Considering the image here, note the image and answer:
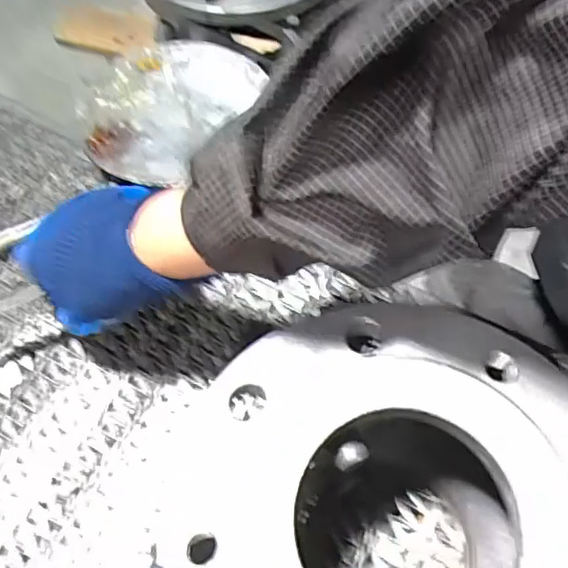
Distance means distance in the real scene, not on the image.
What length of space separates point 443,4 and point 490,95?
38 mm

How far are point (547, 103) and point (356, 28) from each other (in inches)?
4.17

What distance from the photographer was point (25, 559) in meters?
0.37

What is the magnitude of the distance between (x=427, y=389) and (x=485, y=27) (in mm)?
168

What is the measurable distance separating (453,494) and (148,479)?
0.634 ft

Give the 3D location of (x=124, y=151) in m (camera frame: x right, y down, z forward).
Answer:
(-0.126, -0.105, 0.478)

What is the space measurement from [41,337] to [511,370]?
33.0 cm

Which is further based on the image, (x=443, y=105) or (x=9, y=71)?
(x=9, y=71)

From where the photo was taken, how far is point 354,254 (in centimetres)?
25.9

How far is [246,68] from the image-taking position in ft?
1.75

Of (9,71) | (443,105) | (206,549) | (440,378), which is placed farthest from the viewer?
(9,71)

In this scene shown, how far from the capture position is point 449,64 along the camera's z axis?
0.21m

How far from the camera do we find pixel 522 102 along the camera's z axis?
19.6 cm

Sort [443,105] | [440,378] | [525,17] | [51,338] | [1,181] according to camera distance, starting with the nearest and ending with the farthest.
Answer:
[525,17] < [443,105] < [440,378] < [51,338] < [1,181]

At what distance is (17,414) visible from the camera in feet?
1.37

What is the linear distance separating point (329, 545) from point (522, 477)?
5.71 inches

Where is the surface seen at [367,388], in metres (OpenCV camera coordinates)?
(0.041, 0.051, 0.297)

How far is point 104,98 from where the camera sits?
0.51 meters

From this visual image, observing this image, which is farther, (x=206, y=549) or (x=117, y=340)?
(x=117, y=340)

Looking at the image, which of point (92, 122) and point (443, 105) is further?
point (92, 122)

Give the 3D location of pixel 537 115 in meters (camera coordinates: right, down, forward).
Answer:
(0.081, -0.054, 0.193)

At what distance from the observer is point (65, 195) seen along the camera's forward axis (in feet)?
1.70

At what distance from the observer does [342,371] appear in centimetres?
30.4
